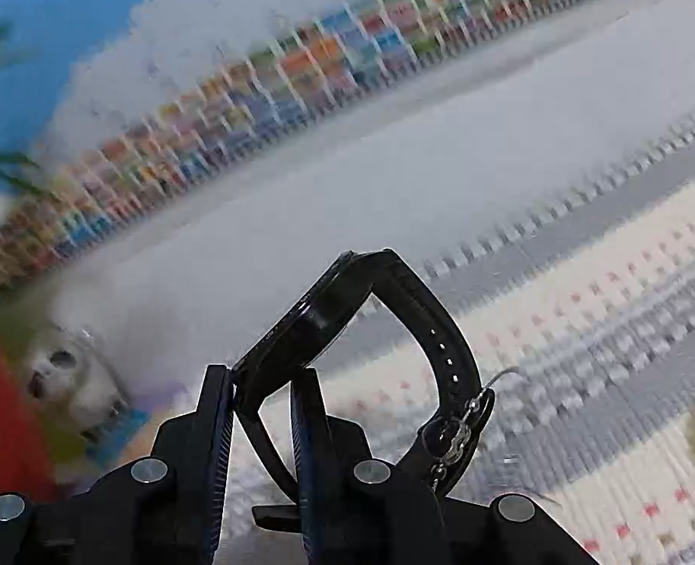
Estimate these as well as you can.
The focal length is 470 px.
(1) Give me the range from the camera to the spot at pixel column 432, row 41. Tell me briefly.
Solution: 26.2 cm, roughly.
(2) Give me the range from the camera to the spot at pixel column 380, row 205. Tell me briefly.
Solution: 30.9 cm, roughly.
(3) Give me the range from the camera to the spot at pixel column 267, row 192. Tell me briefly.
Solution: 30.0 cm, roughly.
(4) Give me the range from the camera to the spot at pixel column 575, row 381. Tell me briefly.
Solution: 19.9 cm, roughly.
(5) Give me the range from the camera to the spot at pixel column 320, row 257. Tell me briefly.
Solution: 32.3 cm, roughly.
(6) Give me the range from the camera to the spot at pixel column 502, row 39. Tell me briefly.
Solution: 26.4 cm, roughly.
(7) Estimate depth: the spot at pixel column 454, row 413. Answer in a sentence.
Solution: The camera is 12.3 cm from the spot at pixel column 454, row 413.
